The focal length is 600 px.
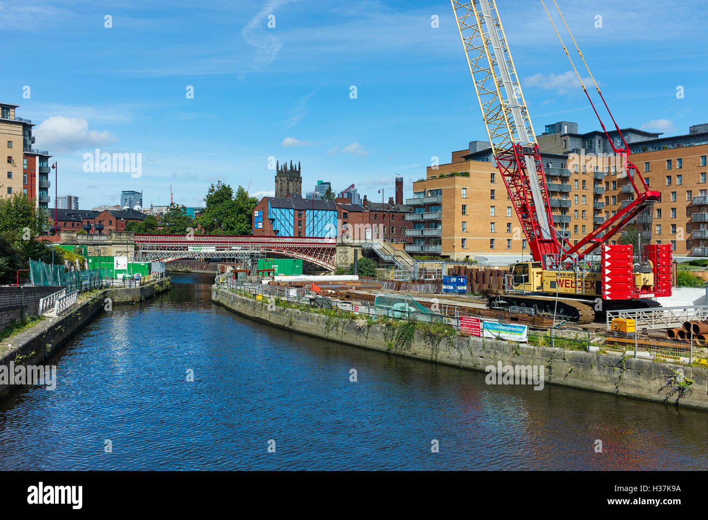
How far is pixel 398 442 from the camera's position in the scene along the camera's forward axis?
69.9ft

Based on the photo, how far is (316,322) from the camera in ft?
145

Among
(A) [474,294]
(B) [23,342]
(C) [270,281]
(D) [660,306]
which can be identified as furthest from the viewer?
(C) [270,281]

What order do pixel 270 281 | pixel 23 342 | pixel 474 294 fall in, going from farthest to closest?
pixel 270 281 → pixel 474 294 → pixel 23 342

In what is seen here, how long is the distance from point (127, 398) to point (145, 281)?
53.0 meters

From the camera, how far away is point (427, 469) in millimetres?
18953

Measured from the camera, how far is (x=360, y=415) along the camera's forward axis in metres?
24.3

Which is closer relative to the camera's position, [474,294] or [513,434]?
[513,434]

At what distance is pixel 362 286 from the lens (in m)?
61.8

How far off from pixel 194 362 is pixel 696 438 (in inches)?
996

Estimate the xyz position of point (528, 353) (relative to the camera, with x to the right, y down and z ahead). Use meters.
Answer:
(8.49, 4.53, 29.08)

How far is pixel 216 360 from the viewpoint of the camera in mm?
35500

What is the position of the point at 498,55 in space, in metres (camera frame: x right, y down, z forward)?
(11.90, -16.92, 49.38)

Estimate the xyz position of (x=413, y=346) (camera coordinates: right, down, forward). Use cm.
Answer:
(350, 513, 3538)

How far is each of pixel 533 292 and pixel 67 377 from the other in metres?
28.1

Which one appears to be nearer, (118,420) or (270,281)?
(118,420)

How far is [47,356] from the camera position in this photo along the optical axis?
110 feet

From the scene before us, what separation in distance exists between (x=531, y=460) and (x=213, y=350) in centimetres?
2400

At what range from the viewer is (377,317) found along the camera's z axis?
39.4 meters

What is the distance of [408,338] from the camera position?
3575 centimetres

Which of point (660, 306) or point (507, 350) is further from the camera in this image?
point (660, 306)

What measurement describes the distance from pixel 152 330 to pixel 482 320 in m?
26.6
